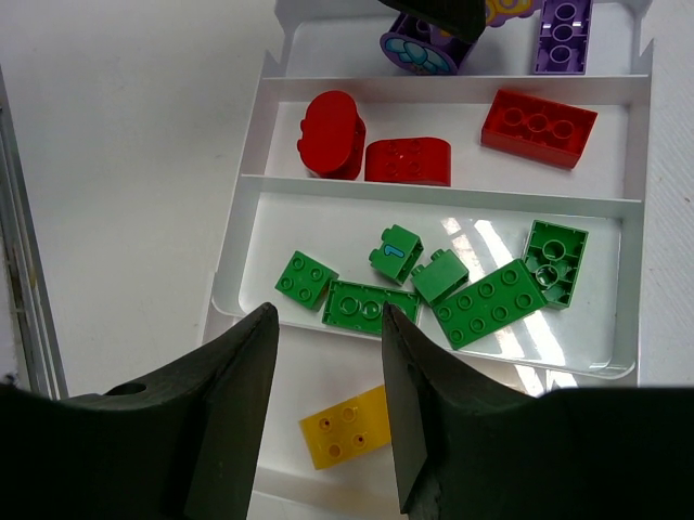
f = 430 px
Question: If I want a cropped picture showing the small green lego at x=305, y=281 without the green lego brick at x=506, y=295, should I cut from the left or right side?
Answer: right

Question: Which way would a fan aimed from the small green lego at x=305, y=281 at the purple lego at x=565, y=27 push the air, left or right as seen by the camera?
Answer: right

